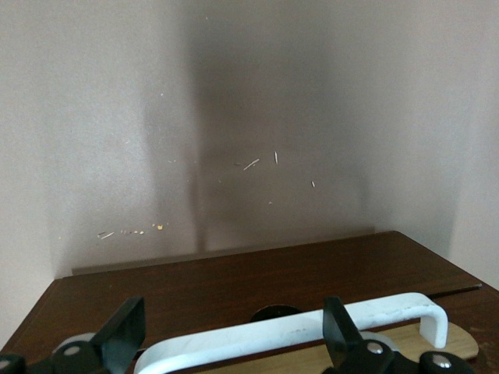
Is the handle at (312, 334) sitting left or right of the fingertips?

Right.

